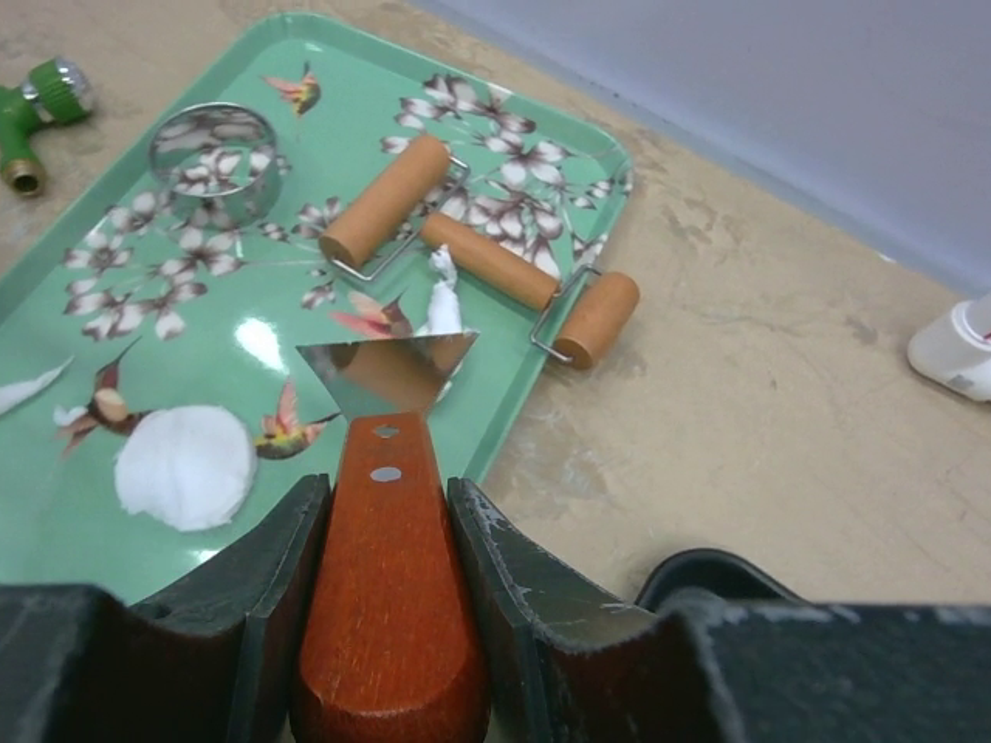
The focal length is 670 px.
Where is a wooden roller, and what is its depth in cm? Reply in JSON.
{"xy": [377, 212], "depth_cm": 41.6}
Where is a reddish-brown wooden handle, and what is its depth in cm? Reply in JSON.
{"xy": [390, 661], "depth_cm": 8.5}
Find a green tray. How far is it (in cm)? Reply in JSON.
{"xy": [3, 514], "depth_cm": 35.4}
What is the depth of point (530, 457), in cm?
38.1
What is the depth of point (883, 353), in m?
0.419
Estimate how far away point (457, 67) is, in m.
0.519
